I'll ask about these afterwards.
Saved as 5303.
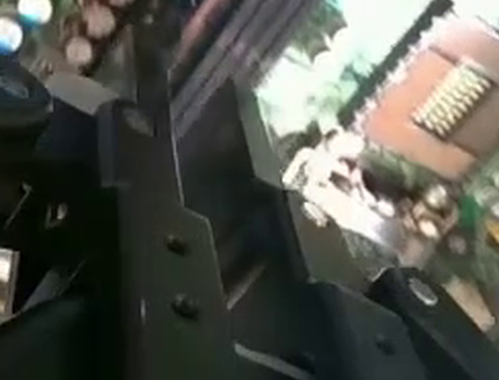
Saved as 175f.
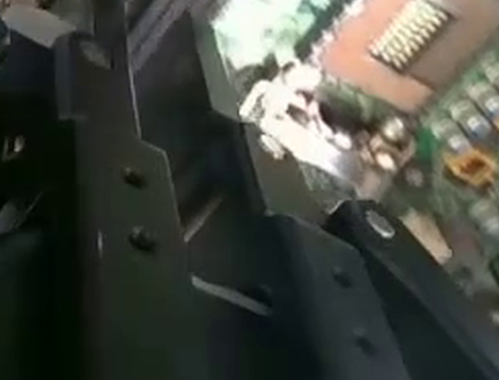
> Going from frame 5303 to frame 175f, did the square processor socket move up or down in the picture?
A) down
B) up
B
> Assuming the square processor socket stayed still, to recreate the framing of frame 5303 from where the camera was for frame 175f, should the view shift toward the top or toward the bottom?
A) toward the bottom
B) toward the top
B
